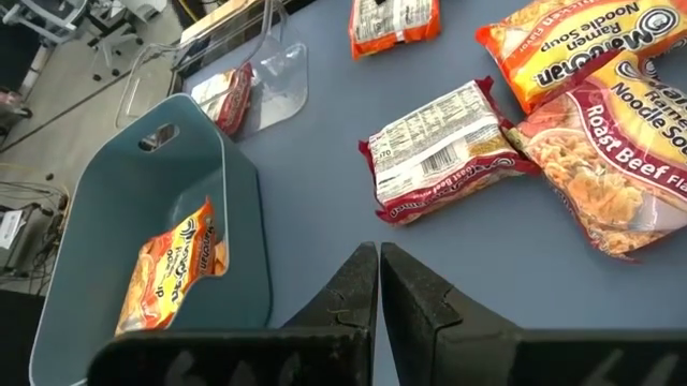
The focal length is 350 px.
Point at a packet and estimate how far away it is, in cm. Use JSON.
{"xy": [440, 154], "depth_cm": 28.8}
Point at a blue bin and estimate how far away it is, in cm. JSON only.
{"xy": [144, 188], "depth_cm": 46.8}
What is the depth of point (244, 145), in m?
0.48
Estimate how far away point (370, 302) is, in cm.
6.7
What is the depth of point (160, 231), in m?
0.48
